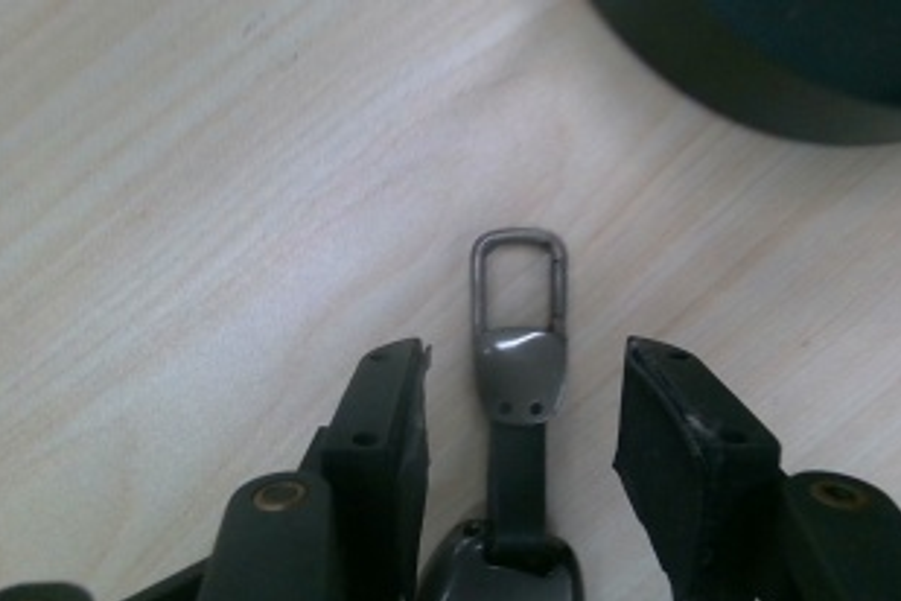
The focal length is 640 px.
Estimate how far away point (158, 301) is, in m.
0.140
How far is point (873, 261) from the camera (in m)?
0.148
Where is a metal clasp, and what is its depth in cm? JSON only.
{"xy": [517, 354], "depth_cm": 13.9}
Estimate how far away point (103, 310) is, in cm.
14.0
